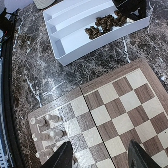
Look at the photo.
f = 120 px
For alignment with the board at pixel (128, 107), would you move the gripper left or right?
Right
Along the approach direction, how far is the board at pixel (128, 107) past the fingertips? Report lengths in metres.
0.111 metres
